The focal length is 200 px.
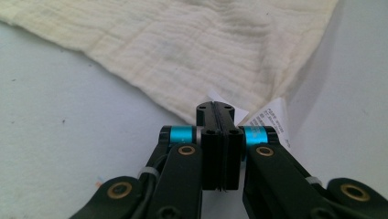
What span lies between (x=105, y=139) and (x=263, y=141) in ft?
0.302

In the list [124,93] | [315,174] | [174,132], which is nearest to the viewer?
[174,132]

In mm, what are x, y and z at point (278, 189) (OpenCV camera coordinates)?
(23, 22, 54)

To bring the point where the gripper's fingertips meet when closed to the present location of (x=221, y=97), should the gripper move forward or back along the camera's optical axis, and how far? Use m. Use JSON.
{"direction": "forward", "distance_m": 0.021}

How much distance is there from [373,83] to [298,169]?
0.124 m

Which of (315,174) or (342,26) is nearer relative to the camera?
(315,174)

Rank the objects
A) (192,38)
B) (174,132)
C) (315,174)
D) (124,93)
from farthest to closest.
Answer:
(192,38), (124,93), (315,174), (174,132)

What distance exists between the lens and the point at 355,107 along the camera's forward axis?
5.15 inches

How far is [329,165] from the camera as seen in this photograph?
113 mm

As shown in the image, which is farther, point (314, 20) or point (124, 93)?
point (314, 20)

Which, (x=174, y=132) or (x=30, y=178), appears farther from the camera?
(x=30, y=178)

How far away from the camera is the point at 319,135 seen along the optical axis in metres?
0.121

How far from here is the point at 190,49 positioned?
0.516 ft

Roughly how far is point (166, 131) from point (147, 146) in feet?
0.129

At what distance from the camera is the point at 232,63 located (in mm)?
150

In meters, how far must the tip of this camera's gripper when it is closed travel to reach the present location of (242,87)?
0.042

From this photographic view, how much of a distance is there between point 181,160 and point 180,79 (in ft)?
0.282

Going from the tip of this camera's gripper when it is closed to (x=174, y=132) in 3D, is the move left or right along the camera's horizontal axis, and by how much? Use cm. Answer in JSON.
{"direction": "left", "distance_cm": 1.8}

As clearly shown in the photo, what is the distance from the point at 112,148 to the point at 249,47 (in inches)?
4.88

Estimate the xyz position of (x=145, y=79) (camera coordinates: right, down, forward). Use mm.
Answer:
(-35, -22, 143)

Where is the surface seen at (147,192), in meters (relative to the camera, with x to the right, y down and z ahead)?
(-0.014, 0.024, 0.059)

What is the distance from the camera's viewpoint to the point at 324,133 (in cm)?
12.2

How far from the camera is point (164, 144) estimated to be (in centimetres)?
8.3

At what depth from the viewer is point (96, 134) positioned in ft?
0.404

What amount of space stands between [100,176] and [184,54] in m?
0.103

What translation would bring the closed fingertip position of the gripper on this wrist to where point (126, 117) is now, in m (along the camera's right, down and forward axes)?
(-0.054, -0.002, 0.015)

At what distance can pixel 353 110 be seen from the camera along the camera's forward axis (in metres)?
0.130
